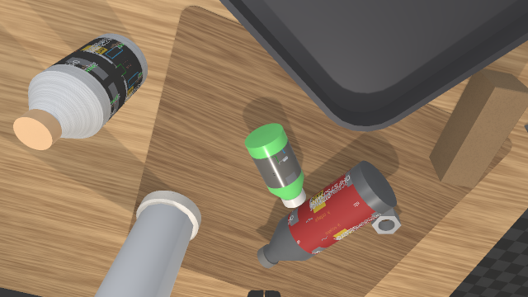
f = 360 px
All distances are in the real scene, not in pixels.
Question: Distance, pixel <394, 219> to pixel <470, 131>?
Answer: 16.0 centimeters

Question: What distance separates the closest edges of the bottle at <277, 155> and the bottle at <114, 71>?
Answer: 12.9 centimeters

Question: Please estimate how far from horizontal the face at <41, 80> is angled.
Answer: 56 deg

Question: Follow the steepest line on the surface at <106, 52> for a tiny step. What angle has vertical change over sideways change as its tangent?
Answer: 90 deg

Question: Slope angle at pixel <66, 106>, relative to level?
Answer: 56 deg

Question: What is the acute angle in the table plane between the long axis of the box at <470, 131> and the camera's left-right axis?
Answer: 81 deg

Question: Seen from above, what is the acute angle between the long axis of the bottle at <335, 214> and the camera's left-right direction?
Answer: 49 deg

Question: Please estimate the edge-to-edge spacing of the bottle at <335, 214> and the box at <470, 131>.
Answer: 5.3 centimeters

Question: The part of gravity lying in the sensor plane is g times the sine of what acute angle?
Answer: 35 deg

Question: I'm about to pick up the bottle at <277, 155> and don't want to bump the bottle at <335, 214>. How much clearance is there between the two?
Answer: 0.6 centimeters

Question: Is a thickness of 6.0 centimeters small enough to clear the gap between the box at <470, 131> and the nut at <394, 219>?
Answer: yes

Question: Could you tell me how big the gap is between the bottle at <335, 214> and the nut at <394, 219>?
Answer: 2.5 centimeters

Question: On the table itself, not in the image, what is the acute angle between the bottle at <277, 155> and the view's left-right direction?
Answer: 67 deg

